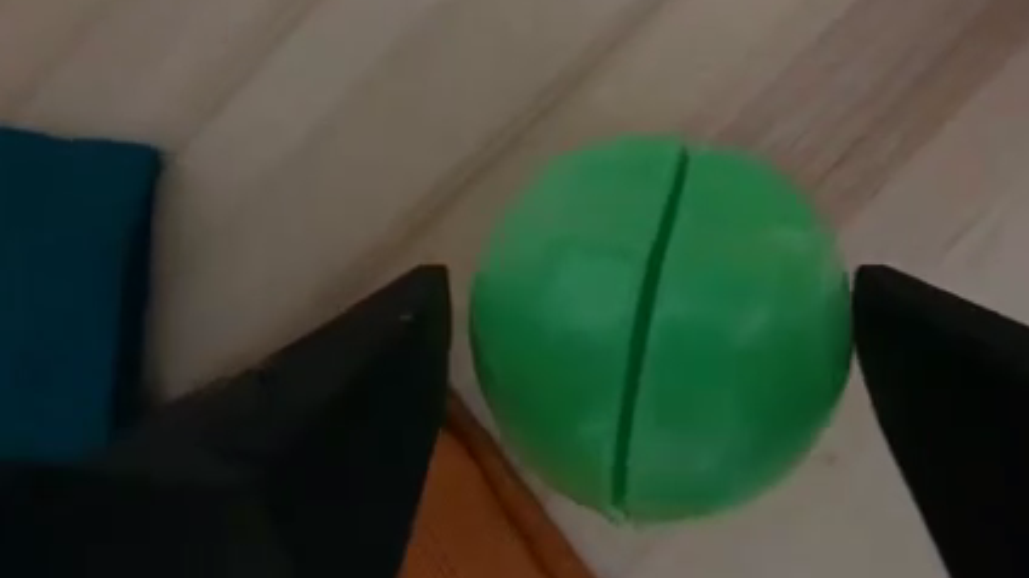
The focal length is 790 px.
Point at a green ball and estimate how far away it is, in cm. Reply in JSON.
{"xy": [656, 324], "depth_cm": 8.6}
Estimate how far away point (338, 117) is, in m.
0.118
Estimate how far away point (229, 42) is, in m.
0.113
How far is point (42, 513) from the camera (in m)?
0.037
